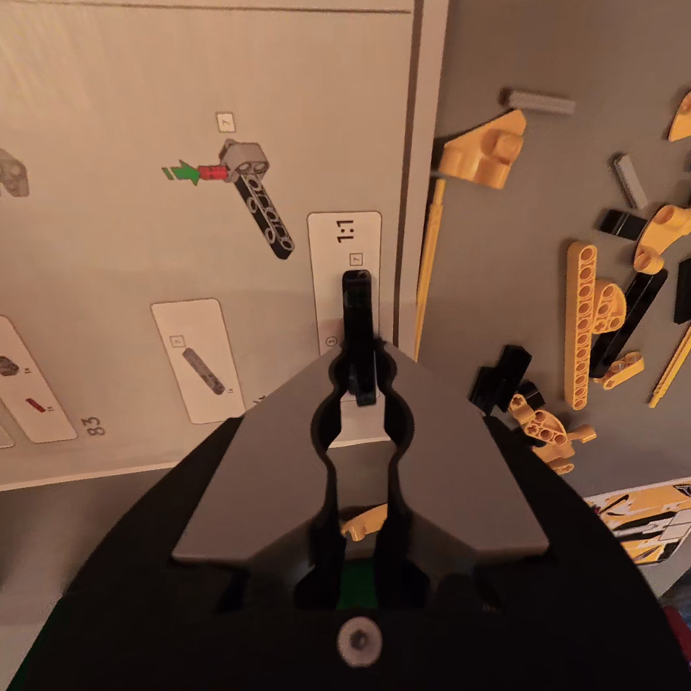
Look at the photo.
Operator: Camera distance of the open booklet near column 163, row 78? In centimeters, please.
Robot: ~10.5 centimeters.
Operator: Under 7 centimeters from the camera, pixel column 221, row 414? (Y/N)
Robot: N.
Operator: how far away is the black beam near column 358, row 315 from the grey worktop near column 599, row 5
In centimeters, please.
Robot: ~11.5 centimeters.
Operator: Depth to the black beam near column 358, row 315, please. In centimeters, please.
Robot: ~14.1 centimeters.
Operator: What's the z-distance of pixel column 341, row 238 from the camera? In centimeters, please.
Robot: ~13.1 centimeters.
